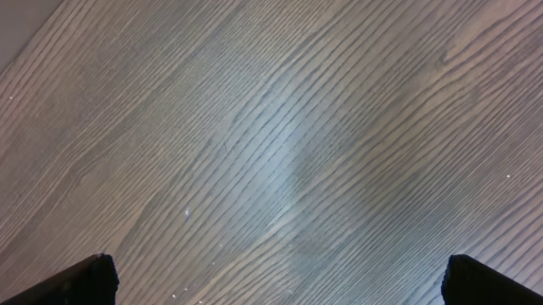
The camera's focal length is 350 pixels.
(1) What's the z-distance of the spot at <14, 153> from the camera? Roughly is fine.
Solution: 443 mm
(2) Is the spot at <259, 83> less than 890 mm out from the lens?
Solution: yes
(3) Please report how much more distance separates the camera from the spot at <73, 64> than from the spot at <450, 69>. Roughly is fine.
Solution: 59 mm
